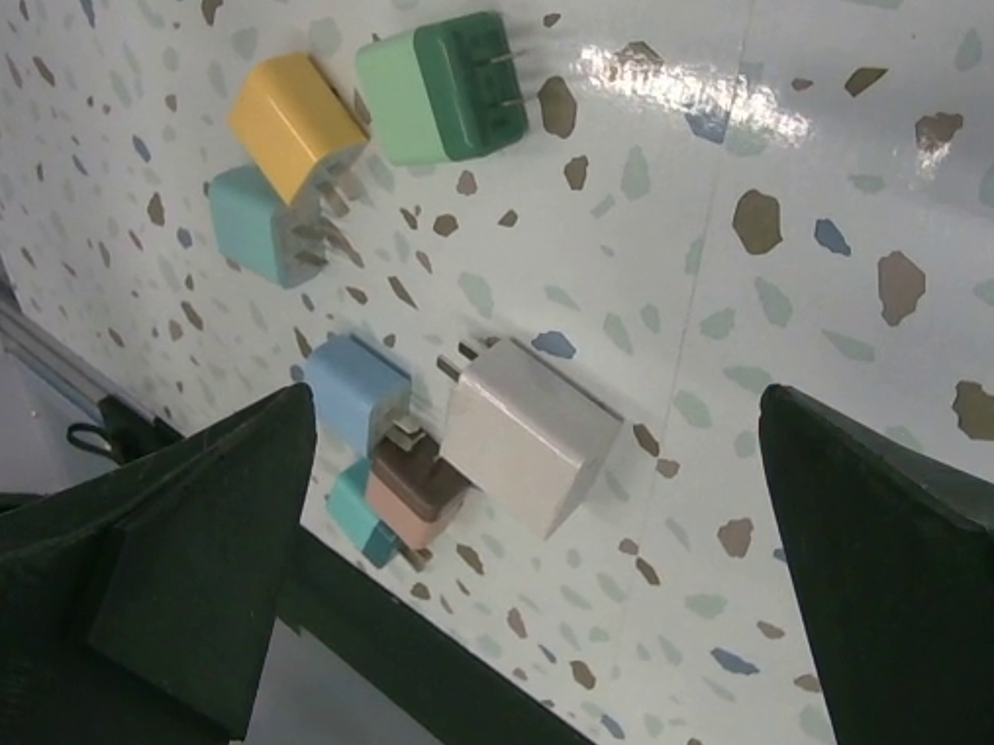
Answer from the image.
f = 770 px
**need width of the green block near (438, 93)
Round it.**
5 centimetres

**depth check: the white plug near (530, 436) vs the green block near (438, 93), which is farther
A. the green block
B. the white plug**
B. the white plug

